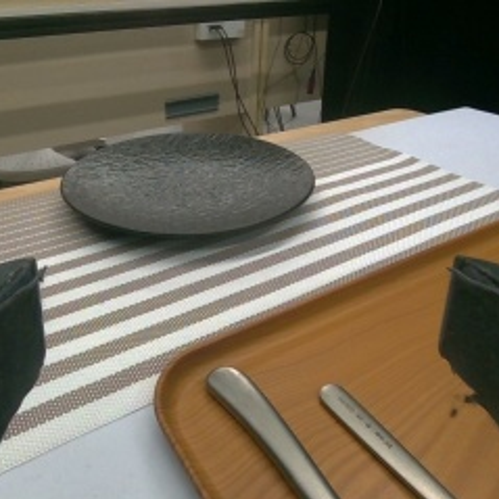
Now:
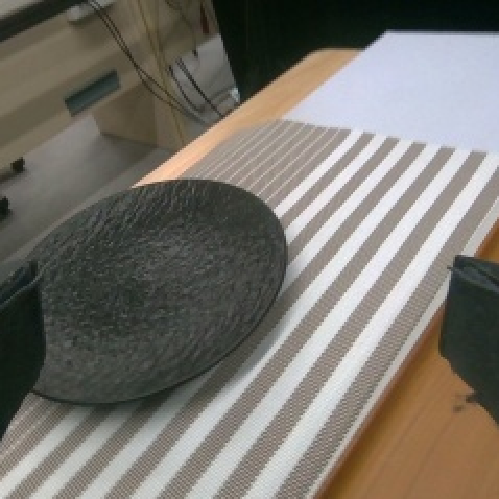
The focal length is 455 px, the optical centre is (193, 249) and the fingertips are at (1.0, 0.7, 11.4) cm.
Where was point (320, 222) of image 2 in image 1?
[345, 196]
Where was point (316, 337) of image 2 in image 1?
[307, 255]
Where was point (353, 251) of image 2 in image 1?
[363, 219]
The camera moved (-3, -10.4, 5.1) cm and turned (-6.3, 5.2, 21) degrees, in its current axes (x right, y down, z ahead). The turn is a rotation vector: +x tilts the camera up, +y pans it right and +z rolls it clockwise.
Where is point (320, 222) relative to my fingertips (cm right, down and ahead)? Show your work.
Match in image 1: (345, 196)
Lens distortion: small
Corrected for the turn = (345, 196) rotated by (6.3, -5.2, -21) degrees = (266, 103)
Shift in y = 103 - 222 = -119 px
Pixels from centre = 103 - 249 = -146 px
Depth = (focal length · move down - pixels from centre · move ahead) / shift = (455 · (-10.4) - (-146) · 5.1) / (-119) = (-4732 - (-744.6)) / (-119) = -3987.4 / (-119) = 33.5 cm
Right of the camera = (x - centre x) · depth / focal length = (320 - 193) · 33.5 / 455 = 9.4 cm
Down from the camera = (y - centre y) · depth / focal length = (222 - 249) · 33.5 / 455 = -2.0 cm
From the fingertips = (right, down, depth) - fingertips = (9.4, -2.0, 33.5) - (1.0, 0.7, 11.4) = (8.4, -2.7, 22.1) cm
Between the fingers? no
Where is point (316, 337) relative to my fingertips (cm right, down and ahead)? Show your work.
Match in image 1: (307, 255)
Lens distortion: small
Corrected for the turn = (307, 255) rotated by (6.3, -5.2, -21) degrees = (251, 173)
Shift in y = 173 - 337 = -164 px
Pixels from centre = 173 - 249 = -76 px
Depth = (focal length · move down - pixels from centre · move ahead) / shift = (455 · (-10.4) - (-76) · 5.1) / (-164) = (-4732 - (-387.6)) / (-164) = -4344.4 / (-164) = 26.5 cm
Right of the camera = (x - centre x) · depth / focal length = (316 - 193) · 26.5 / 455 = 7.2 cm
Down from the camera = (y - centre y) · depth / focal length = (337 - 249) · 26.5 / 455 = 5.1 cm
From the fingertips = (right, down, depth) - fingertips = (7.2, 5.1, 26.5) - (1.0, 0.7, 11.4) = (6.2, 4.4, 15.1) cm
Between the fingers? no
